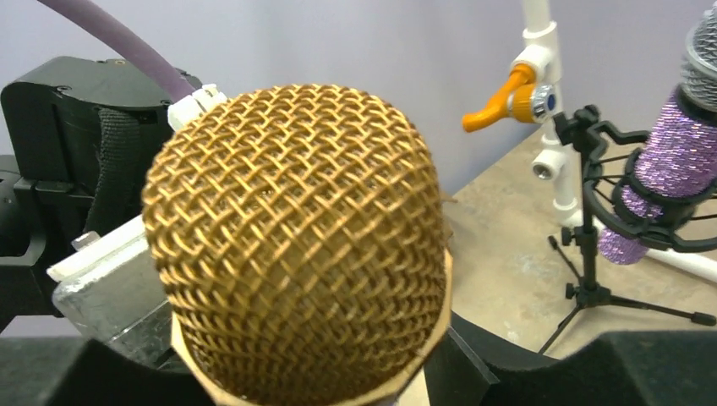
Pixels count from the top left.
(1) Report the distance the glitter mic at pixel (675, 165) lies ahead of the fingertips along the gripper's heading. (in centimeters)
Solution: Something like 8.9 cm.
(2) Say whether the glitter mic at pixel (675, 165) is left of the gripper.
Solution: No
